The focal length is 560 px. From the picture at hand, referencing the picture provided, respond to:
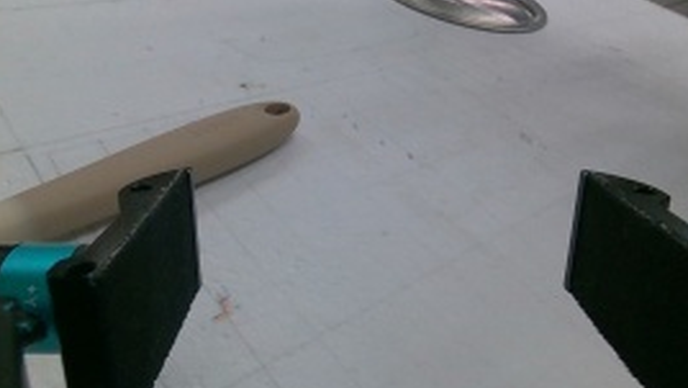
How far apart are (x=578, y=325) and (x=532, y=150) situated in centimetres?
11.6

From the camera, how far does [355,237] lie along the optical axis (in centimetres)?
20.6

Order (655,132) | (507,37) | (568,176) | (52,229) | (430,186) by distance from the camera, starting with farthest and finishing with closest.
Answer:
(507,37) → (655,132) → (568,176) → (430,186) → (52,229)

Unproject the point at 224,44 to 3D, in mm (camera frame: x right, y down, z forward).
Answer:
(-67, -84, 308)

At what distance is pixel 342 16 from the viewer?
15.03 inches

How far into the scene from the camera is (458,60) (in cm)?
36.0

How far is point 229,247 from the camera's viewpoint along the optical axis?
0.189 m

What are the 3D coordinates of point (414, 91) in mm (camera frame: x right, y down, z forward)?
(40, -58, 313)

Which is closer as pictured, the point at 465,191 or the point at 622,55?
the point at 465,191

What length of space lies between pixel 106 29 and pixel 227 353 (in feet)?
0.703

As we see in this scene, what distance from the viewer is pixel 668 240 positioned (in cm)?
7.8

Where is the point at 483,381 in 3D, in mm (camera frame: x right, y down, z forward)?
(42, 56, 168)

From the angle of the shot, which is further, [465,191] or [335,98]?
[335,98]

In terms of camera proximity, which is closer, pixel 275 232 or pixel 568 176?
pixel 275 232

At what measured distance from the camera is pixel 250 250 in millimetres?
190

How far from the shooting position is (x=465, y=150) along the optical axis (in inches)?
10.71

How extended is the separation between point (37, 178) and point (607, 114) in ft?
1.025

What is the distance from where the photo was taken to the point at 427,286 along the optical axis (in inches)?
7.65

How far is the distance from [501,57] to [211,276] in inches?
11.06

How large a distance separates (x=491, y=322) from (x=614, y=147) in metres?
0.172

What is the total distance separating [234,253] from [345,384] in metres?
0.058

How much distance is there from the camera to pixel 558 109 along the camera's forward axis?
0.335 metres

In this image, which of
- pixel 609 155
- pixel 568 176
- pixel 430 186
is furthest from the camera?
pixel 609 155
